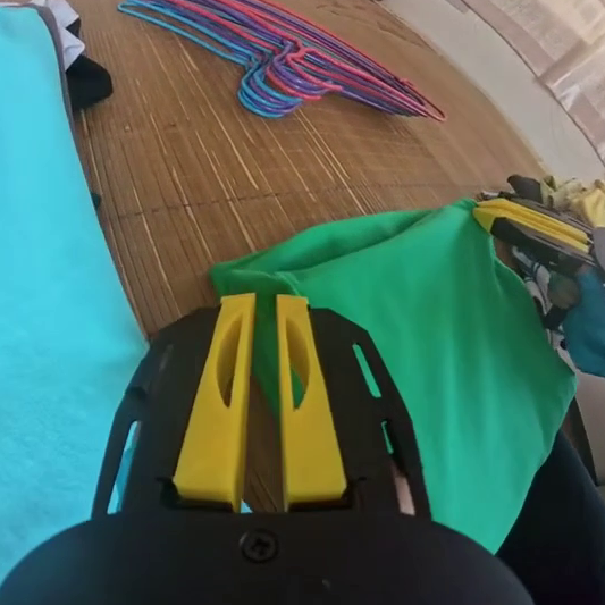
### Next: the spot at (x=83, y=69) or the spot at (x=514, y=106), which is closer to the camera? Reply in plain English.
Of the spot at (x=83, y=69) and the spot at (x=514, y=106), nearest the camera position is the spot at (x=83, y=69).

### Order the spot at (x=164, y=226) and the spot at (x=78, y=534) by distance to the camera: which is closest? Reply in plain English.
Measured from the camera, the closer of the spot at (x=164, y=226) and the spot at (x=78, y=534) is the spot at (x=78, y=534).

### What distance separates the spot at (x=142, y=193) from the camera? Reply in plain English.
The picture puts the spot at (x=142, y=193) at a depth of 20.7 cm.

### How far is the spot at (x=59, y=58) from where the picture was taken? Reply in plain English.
The camera is separated from the spot at (x=59, y=58) by 15.9 cm.

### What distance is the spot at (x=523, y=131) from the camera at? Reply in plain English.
The distance from the camera to the spot at (x=523, y=131) is 113.5 cm.

